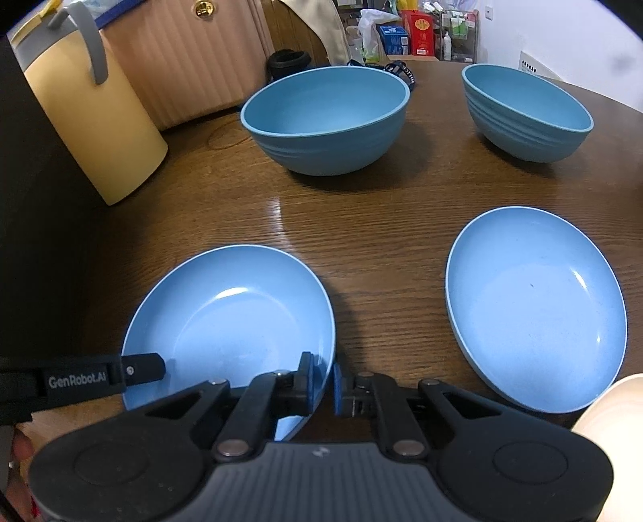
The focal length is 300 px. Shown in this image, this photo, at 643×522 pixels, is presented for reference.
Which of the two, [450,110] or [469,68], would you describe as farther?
[450,110]

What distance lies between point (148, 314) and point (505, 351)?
0.235 metres

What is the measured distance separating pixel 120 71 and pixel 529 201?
1.603ft

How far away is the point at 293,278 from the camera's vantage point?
0.176 meters

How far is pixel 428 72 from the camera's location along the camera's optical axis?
37.3cm

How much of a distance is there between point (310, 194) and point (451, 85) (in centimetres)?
31.3

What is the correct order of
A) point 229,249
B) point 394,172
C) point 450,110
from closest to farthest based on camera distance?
point 229,249 → point 394,172 → point 450,110

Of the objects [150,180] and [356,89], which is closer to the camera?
[356,89]

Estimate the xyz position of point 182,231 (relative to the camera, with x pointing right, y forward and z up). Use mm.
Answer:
(-139, 272, 58)

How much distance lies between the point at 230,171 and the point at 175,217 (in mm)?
80

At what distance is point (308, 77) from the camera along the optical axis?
26.1cm

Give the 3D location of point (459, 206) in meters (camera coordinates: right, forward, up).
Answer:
(0.116, 0.228, 0.071)

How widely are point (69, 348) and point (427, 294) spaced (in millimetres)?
346

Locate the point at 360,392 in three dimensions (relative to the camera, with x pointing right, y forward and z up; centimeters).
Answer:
(1.3, 9.7, -3.5)

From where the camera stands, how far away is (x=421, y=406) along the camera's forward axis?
83 mm

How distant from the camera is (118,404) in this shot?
7.65 inches

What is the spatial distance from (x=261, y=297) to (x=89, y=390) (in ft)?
0.390

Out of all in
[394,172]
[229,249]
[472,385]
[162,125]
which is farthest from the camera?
[162,125]

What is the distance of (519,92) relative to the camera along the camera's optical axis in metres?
0.241

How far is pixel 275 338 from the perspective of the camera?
0.172 metres

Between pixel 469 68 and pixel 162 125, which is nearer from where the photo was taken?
pixel 469 68

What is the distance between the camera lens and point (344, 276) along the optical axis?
21.5cm

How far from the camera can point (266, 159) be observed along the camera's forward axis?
0.992ft
